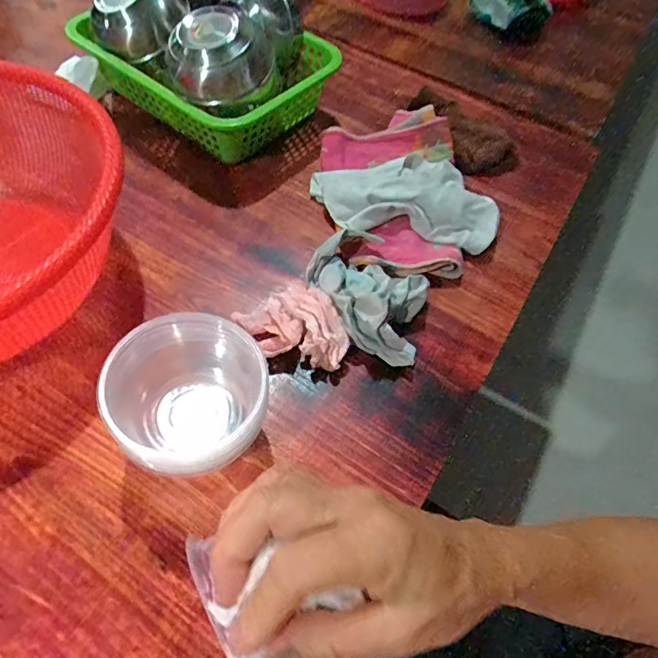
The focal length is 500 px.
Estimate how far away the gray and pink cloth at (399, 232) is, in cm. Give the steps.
Edges: (399, 110), (399, 276)
Actual span: about 19.1 cm
Span in the image = 276 - 110 = 166 px
Depth = focal length * actual span / span in the image = 500 * 19.1 / 166 = 57.5 cm
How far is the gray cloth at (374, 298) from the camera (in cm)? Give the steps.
Edges: (306, 267), (415, 359)
Actual span: about 14.0 cm
Span in the image = sqrt((415 - 306)^2 + (359 - 267)^2) = 143 px
Depth = focal length * actual span / span in the image = 500 * 14.0 / 143 = 49.0 cm
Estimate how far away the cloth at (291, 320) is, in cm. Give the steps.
Edges: (287, 283), (335, 370)
Actual span: about 9.4 cm
Span in the image = sqrt((335 - 287)^2 + (370 - 283)^2) = 99 px
Depth = focal length * actual span / span in the image = 500 * 9.4 / 99 = 47.5 cm
